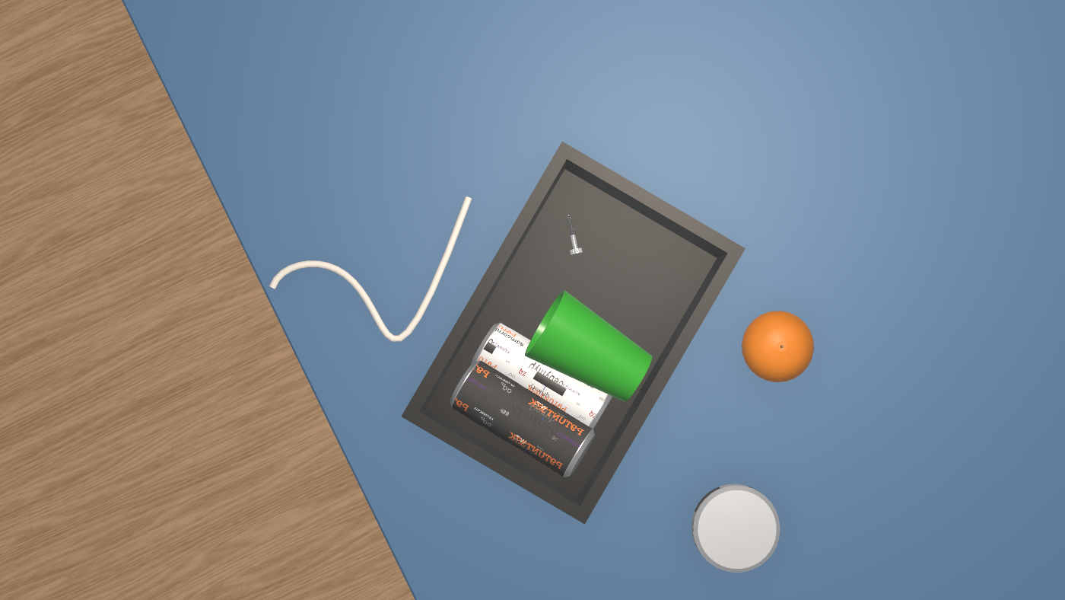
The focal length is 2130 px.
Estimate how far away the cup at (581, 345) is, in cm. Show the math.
True span ≈ 11.1 cm
Endpoints: (542, 321), (641, 381)
Span in the image = √((641 - 542)² + (381 - 321)²) = 116 px
Distance from the camera = focal length × true span / span in the image = 2130 × 11.1 / 116 = 203.8 cm
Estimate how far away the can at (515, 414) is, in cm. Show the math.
True span ≈ 13.5 cm
Endpoints: (460, 380), (583, 456)
Span in the image = √((583 - 460)² + (456 - 380)²) = 145 px
Distance from the camera = focal length × true span / span in the image = 2130 × 13.5 / 145 = 198.3 cm
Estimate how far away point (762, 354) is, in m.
2.06
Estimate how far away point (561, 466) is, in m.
2.00
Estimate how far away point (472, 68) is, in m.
2.13
